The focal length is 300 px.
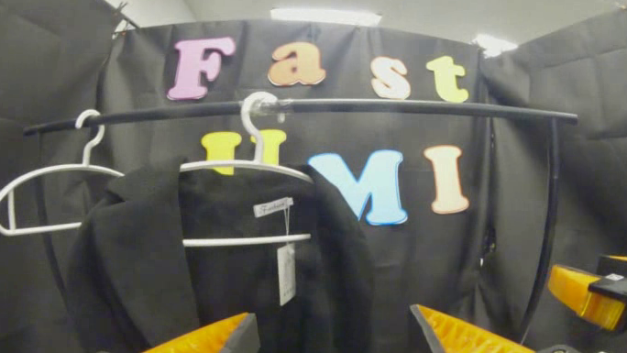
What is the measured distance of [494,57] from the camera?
2.913ft

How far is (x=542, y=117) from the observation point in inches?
11.17

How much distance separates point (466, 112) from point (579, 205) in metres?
0.839

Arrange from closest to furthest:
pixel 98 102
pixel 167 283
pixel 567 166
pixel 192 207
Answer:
pixel 167 283, pixel 192 207, pixel 567 166, pixel 98 102

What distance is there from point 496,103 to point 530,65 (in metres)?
0.241

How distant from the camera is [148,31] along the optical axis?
1.139m

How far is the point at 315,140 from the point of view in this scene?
3.647 ft

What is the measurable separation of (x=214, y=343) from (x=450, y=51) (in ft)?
4.008

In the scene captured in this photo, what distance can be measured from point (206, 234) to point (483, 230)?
94.4cm

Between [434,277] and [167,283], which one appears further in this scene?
[434,277]

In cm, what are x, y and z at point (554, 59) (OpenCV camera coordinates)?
(92.3, -51.3, 75.8)

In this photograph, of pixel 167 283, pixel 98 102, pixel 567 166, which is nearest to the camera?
pixel 167 283

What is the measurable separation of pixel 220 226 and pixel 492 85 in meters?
1.063

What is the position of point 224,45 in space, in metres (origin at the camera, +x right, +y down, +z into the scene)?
(-0.419, -0.679, 1.181)

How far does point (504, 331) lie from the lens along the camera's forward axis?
797mm

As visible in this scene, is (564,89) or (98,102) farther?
(98,102)

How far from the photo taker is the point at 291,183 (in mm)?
409

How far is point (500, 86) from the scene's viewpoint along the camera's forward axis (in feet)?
2.896

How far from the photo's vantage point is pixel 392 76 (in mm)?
1065

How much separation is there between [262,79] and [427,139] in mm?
732

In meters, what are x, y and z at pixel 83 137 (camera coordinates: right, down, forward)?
(-0.978, -0.176, 0.953)

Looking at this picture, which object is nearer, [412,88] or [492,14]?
[412,88]

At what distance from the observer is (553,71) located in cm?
76.6
